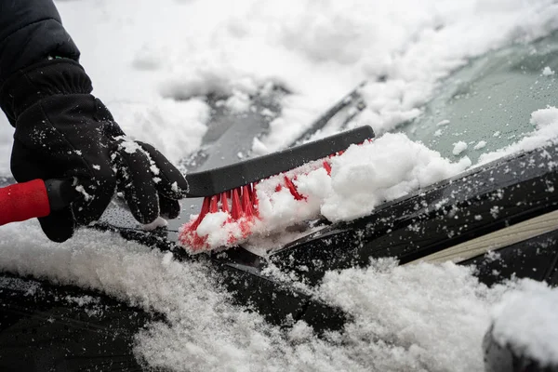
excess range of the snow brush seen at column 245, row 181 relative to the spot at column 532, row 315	22.7 centimetres
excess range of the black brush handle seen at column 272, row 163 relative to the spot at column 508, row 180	14.0 centimetres
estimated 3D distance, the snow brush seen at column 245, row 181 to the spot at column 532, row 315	34.5 centimetres
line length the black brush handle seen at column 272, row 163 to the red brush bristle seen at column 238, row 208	6.7 centimetres
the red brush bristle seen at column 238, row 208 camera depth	72.3 centimetres
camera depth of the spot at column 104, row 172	65.7 centimetres
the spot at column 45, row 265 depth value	71.8 centimetres
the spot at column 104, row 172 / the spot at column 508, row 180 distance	39.2 centimetres
